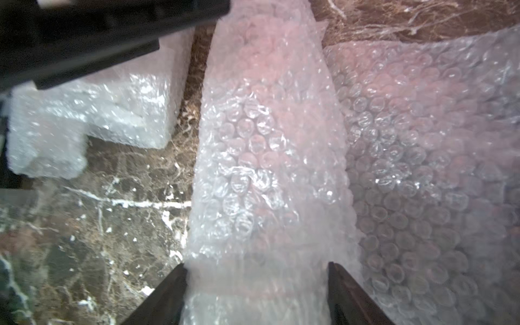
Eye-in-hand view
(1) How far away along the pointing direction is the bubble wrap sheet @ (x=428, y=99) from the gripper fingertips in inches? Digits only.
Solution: 2.6
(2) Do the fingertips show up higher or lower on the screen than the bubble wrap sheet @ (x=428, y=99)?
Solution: lower
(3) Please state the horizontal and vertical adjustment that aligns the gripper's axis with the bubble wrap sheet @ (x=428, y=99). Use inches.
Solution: 4.5 right / 2.8 up
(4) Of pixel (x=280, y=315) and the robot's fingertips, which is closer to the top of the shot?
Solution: the robot's fingertips
